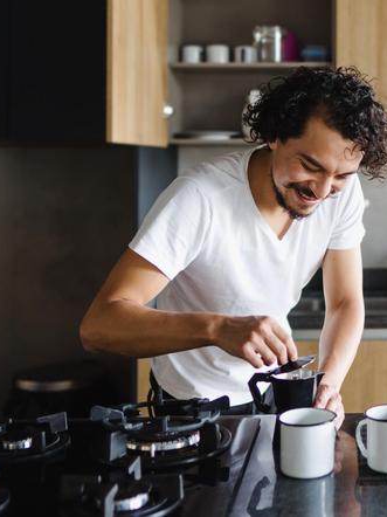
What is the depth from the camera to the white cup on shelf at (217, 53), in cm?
330.1
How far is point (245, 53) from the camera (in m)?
3.305
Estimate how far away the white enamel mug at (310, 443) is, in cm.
124.7
